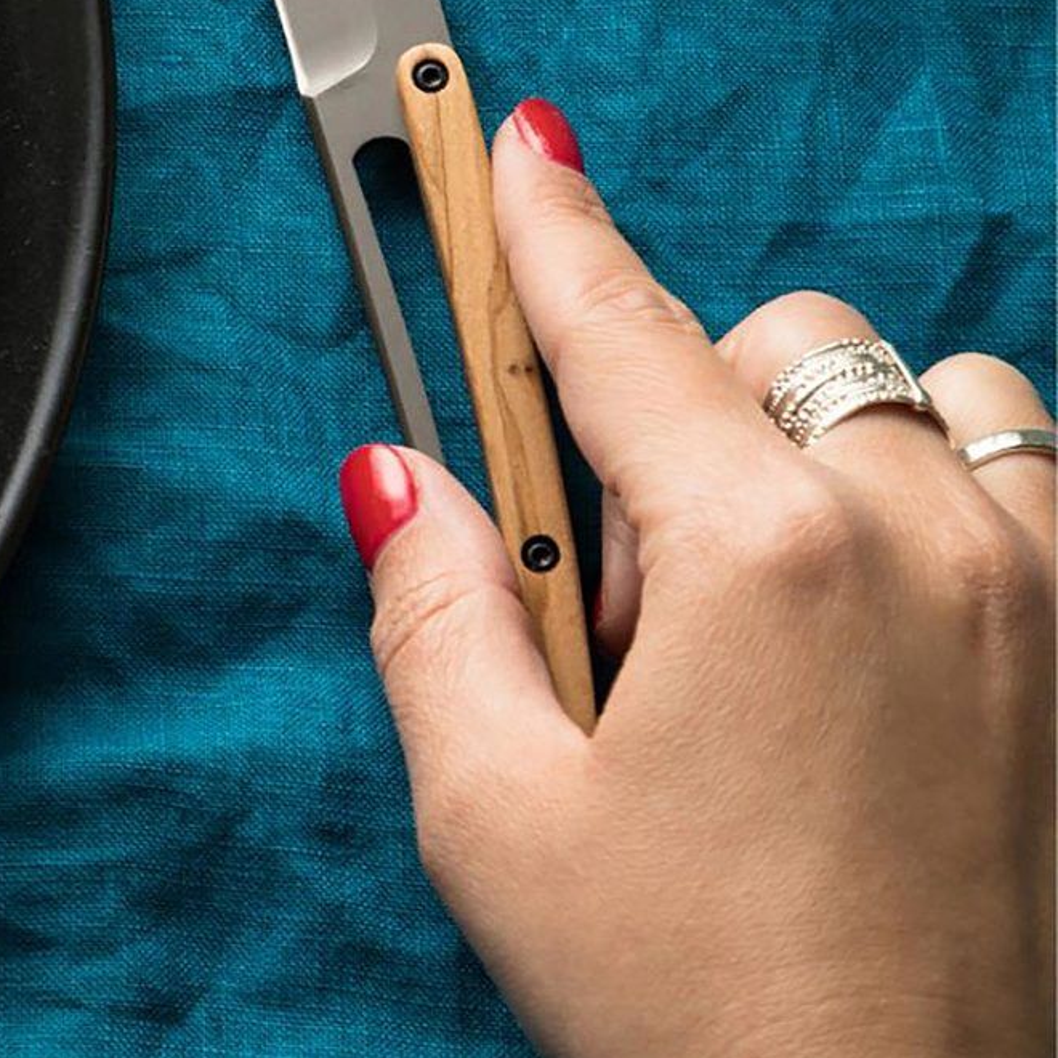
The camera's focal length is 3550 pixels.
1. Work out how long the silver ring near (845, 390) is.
about 1.9 centimetres
